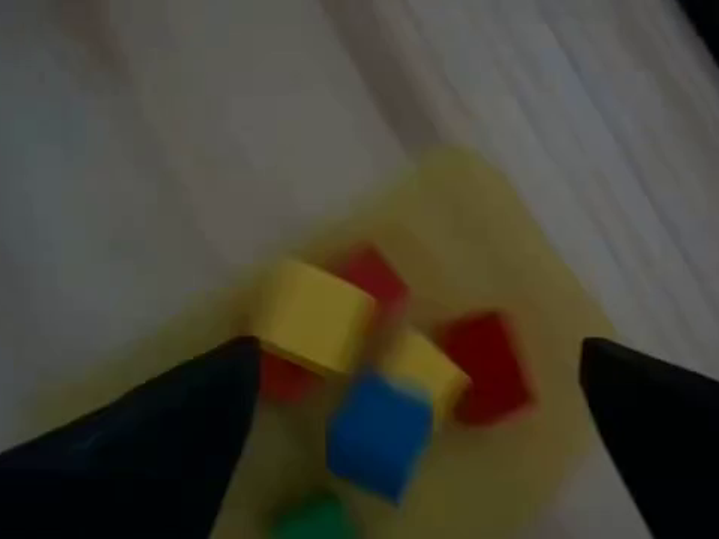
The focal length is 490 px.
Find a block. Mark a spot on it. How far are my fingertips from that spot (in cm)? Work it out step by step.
Where the fingertips would meet: at (423, 354), depth ~ 10.9 cm
Block: at (381, 424), depth ~ 17.7 cm
Forward = object depth - fingertip depth = 17.7 - 10.9 = 6.8 cm
Right of the fingertips ~ -0.9 cm
Down from the fingertips ~ 3.7 cm
Straight-line distance = sqrt(forward**2 + right**2 + down**2) = sqrt(6.8**2 + (-0.9)**2 + 3.7**2) = 7.8 cm
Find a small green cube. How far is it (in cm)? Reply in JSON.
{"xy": [315, 517], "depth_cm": 17.9}
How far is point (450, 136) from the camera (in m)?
0.275
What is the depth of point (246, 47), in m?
0.250
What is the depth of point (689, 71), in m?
0.354
